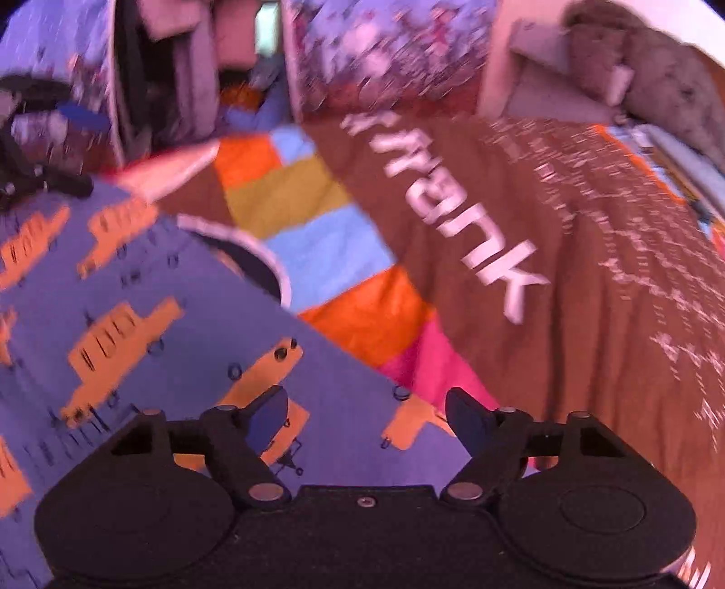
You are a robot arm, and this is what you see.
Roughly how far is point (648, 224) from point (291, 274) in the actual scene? Close to 52.0 centimetres.
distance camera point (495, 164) 32.0 centimetres from the camera.
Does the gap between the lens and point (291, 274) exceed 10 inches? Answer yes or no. No
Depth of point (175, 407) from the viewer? The camera is 14.8 centimetres from point (175, 407).
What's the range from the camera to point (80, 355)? Its depth is about 14.2 centimetres.
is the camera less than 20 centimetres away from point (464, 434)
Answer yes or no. Yes
